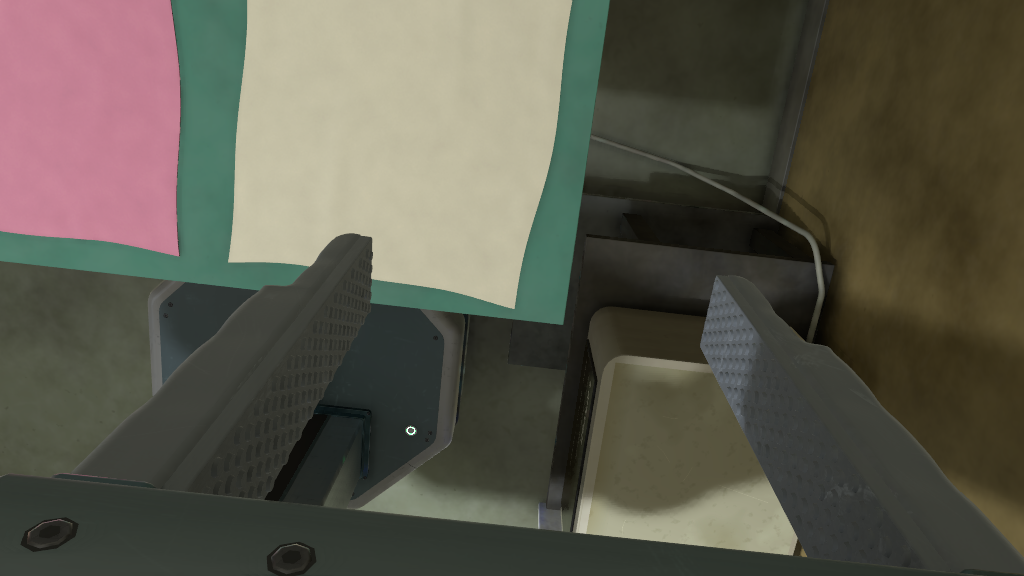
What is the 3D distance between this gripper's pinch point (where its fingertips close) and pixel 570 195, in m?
0.374

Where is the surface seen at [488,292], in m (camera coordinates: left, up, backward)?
(0.020, -0.004, -0.599)

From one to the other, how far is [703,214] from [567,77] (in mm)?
780

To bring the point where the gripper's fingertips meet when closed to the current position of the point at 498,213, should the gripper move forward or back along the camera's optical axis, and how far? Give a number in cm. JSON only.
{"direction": "forward", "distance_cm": 36.9}

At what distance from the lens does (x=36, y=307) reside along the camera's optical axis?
148.1cm

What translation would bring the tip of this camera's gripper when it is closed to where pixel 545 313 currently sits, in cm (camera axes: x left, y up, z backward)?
(-2.1, -2.1, -39.7)

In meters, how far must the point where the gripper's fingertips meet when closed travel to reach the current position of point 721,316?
0.053

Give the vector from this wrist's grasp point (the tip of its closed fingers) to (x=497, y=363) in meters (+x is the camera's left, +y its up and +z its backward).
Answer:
(0.040, -0.161, -1.285)

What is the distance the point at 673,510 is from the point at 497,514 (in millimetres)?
749

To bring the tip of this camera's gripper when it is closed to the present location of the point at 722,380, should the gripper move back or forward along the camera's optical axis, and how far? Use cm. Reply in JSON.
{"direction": "back", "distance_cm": 2.0}

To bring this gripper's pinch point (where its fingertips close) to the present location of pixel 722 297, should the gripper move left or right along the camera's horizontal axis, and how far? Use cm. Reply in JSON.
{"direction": "right", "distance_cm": 5.0}

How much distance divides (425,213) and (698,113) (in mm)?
899

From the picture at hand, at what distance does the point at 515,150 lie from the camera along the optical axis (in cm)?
56.1

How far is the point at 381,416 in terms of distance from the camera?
1.247 m

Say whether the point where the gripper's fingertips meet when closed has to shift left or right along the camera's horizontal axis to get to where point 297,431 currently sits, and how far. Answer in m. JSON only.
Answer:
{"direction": "left", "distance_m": 0.053}

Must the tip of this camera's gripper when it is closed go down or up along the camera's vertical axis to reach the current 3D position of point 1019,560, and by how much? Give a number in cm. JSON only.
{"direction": "down", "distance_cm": 3.7}

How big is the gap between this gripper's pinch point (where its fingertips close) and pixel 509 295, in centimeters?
39.1

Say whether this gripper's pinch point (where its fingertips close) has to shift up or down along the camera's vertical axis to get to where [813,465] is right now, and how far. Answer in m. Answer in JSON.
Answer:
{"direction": "down", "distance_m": 0.032}

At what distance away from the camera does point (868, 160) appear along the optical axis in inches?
38.88

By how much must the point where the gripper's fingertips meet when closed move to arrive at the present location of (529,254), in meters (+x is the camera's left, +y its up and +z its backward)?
(-0.006, 0.030, -0.380)
